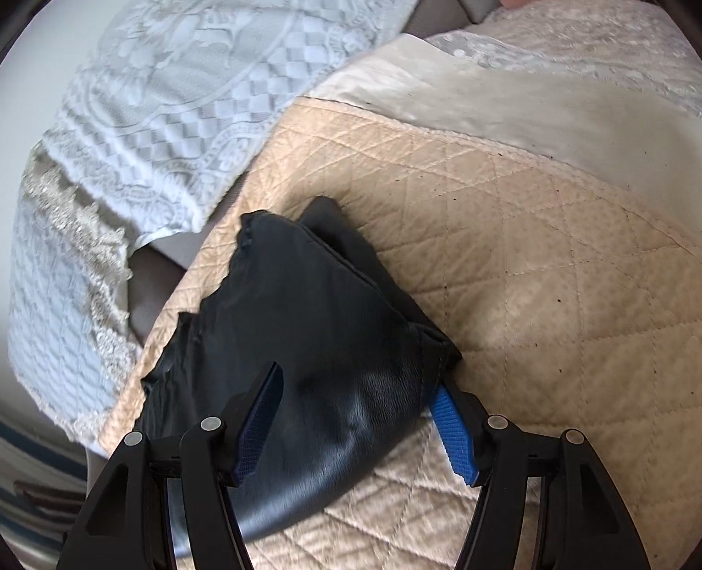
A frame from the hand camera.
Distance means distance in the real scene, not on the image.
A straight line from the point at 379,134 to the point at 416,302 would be 0.162 m long.
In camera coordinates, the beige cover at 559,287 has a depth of 0.083 m.
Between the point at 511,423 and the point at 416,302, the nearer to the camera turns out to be the point at 511,423.
